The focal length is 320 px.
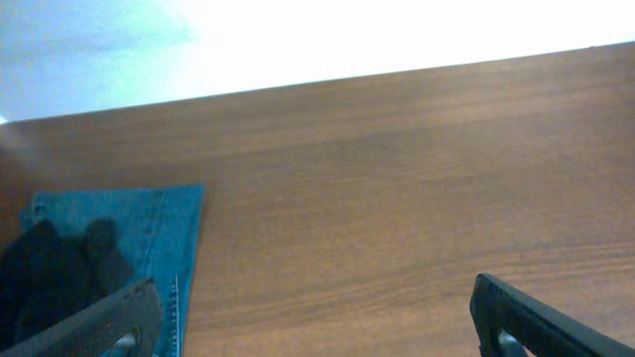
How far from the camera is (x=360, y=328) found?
0.375 m

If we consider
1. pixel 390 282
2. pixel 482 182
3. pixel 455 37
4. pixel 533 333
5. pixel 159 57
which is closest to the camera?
pixel 533 333

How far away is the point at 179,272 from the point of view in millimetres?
406

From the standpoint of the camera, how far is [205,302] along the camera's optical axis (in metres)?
0.399

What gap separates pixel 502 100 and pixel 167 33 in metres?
0.573

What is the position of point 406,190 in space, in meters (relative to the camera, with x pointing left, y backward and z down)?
(-0.130, -0.475, 0.017)

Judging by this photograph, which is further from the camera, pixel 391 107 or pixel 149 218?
pixel 391 107

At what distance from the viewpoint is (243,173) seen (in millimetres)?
507

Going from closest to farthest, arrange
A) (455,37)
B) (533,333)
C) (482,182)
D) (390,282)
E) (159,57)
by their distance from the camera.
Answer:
(533,333) < (390,282) < (482,182) < (159,57) < (455,37)

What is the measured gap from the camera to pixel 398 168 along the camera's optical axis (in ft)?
1.635

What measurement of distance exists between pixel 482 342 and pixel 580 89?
0.677 meters

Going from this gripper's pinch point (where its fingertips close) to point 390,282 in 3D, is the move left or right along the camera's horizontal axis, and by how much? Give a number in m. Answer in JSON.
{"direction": "right", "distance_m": 0.091}

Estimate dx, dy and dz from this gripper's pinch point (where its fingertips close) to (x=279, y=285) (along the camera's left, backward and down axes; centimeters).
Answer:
(4.8, -31.2, 10.0)

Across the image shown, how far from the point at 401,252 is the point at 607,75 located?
21.28 inches

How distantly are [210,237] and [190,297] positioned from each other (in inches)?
3.25

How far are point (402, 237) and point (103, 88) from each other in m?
0.561

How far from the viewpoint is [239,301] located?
0.398 metres

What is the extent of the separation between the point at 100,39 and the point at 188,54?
126mm

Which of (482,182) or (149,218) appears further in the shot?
(482,182)

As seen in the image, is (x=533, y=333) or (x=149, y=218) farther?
(x=149, y=218)

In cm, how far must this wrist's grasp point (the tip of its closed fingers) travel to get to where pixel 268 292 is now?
33.2

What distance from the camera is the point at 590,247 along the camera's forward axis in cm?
41.4

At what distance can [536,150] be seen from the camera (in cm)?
50.5

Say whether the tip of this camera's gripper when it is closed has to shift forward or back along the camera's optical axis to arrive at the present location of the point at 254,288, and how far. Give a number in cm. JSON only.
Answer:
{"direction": "forward", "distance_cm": 31.2}

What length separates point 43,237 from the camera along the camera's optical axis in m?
0.380

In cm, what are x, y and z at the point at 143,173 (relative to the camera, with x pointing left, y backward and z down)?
(28.1, -51.5, -1.0)

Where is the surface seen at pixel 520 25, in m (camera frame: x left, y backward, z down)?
(-0.364, -0.574, -0.278)
